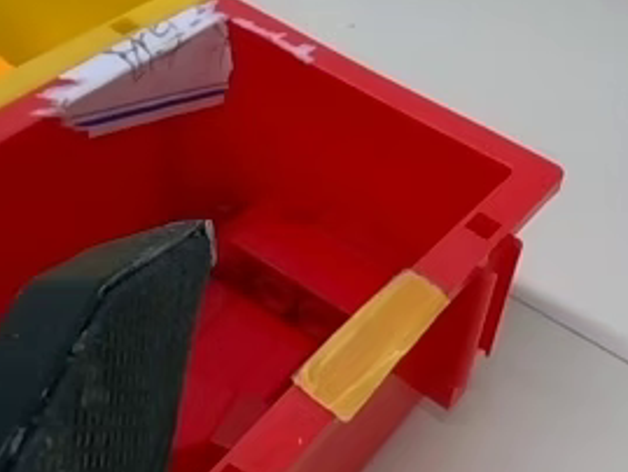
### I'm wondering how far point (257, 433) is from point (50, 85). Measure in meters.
Estimated: 0.114 m.

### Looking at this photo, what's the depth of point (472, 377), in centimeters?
It's 29.5 cm away.

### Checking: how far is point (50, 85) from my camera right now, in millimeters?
246 mm or so.

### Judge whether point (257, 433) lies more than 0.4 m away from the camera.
nope

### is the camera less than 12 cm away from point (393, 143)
nope

